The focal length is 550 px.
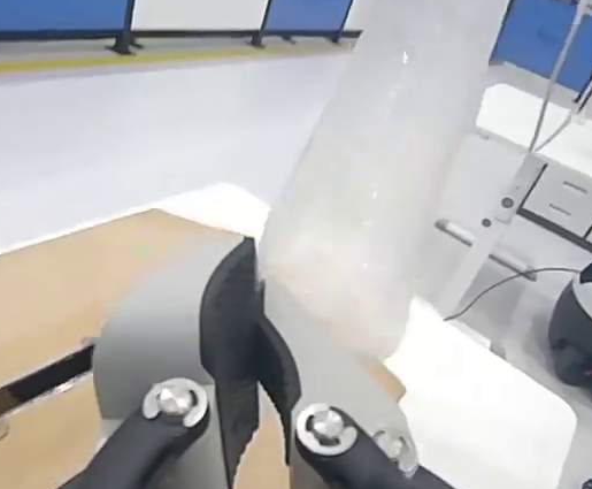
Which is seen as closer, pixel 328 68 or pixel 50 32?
pixel 50 32

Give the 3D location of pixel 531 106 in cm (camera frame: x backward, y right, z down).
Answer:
(-195.8, 80.3, -47.0)

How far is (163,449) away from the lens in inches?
3.21

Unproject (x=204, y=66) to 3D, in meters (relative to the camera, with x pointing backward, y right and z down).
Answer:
(-3.264, -0.538, -1.050)

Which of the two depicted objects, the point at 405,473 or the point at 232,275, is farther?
the point at 232,275

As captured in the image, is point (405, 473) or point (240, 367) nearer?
point (405, 473)

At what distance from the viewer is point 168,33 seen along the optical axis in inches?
129.64

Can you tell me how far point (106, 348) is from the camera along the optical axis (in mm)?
102

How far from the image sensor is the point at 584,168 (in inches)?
58.02

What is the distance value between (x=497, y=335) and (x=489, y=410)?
1418mm

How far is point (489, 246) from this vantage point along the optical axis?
66.93 inches

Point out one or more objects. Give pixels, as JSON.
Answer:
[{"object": "tape", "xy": [425, 17]}]

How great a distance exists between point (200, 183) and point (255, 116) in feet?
2.846

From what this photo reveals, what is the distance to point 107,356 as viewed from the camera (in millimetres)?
101

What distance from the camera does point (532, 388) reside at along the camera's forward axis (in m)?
0.682

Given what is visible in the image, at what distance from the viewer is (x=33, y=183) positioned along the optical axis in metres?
1.773

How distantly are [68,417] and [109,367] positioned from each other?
0.528ft

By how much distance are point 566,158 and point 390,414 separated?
1613 millimetres
